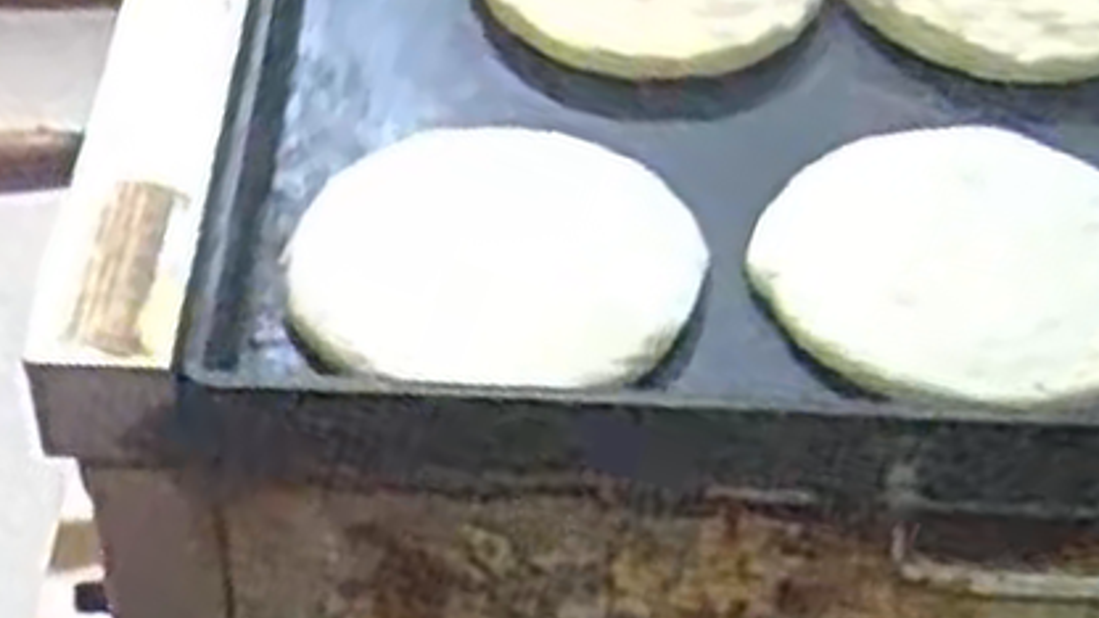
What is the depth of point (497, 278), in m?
0.619
